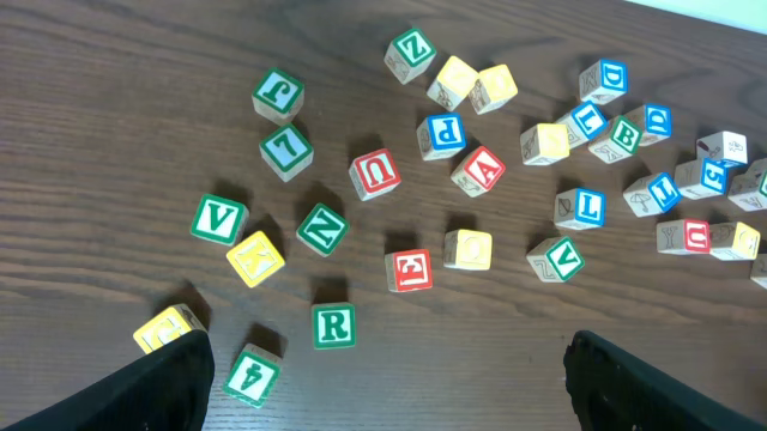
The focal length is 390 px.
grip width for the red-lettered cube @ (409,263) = 0.03 m
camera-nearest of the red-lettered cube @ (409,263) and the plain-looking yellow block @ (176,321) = the plain-looking yellow block
